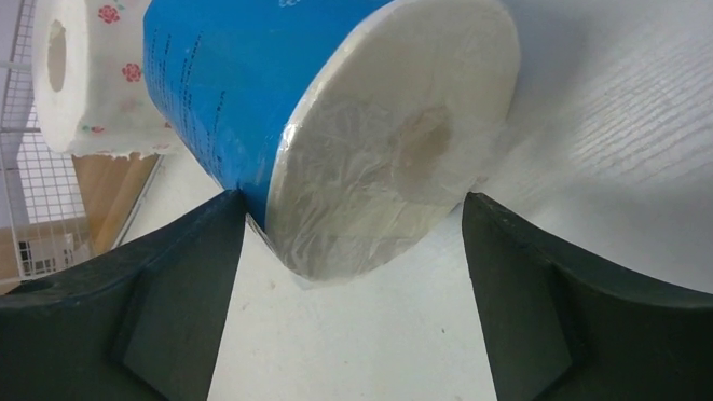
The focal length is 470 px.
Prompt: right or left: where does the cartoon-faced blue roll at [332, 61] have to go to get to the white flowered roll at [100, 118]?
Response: left

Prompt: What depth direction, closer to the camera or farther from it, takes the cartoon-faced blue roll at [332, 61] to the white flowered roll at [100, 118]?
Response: farther

